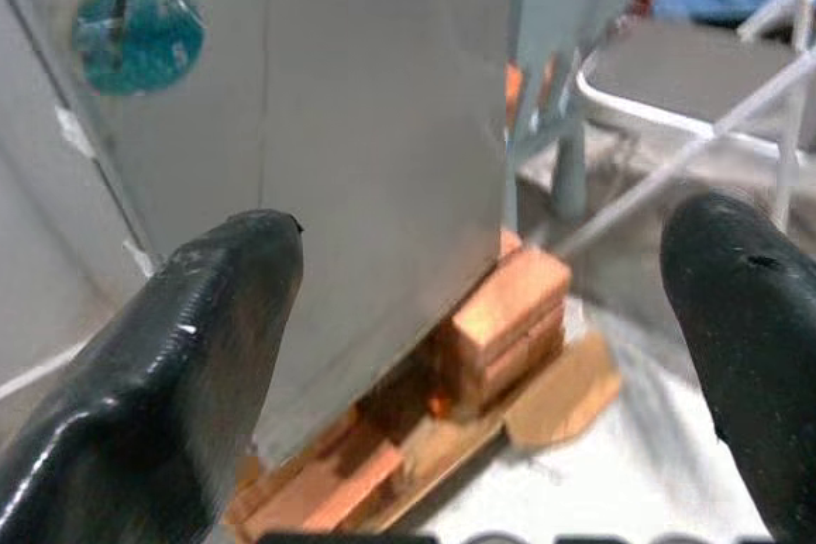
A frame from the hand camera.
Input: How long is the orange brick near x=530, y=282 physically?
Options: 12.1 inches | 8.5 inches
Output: 8.5 inches
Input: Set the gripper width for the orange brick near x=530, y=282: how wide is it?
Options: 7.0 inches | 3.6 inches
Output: 3.6 inches
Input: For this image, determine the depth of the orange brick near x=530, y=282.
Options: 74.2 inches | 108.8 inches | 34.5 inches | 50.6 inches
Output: 34.5 inches
